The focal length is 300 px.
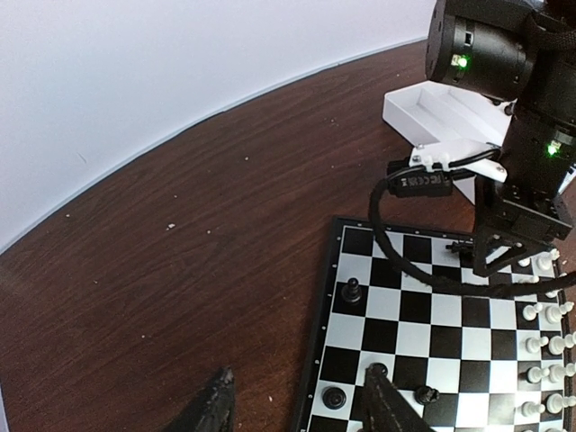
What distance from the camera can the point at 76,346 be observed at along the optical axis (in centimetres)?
28.0

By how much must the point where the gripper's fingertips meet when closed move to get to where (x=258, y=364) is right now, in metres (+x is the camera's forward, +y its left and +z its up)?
(0.171, 0.036, -0.079)

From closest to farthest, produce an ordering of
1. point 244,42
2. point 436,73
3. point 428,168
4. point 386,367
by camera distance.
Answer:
point 436,73 < point 428,168 < point 386,367 < point 244,42

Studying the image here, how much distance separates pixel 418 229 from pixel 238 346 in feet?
0.726

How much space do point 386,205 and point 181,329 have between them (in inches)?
10.62

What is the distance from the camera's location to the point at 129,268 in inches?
13.13

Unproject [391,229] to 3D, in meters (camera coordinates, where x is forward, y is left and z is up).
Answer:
(0.312, -0.102, -0.005)

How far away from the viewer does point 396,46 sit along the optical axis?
0.587 meters

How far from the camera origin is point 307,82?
514 mm

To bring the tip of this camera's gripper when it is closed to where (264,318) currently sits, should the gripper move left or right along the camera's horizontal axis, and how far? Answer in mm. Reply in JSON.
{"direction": "left", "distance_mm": 33}

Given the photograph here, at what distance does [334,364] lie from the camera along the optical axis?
0.243 metres

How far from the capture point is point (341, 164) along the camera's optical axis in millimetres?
391

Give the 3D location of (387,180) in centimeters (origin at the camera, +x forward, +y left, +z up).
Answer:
(23.0, -7.2, 3.5)

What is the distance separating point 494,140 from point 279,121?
344 millimetres

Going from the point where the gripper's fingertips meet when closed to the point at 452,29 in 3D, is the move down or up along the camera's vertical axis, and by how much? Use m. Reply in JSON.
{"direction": "up", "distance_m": 0.160}

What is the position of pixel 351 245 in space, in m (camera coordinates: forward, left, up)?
(0.307, -0.057, -0.021)

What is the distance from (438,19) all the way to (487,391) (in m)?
0.295

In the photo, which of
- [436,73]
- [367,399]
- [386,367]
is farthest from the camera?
[386,367]

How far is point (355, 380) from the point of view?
23.4 cm

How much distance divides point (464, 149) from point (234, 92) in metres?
0.427

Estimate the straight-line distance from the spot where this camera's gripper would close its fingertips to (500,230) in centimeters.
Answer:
18.1

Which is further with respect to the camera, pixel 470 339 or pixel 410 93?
pixel 410 93

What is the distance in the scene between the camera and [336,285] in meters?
0.284

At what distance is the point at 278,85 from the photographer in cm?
52.2

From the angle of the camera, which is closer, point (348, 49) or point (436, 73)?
point (436, 73)

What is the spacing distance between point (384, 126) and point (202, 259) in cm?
31.9

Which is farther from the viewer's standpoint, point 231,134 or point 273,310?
point 231,134
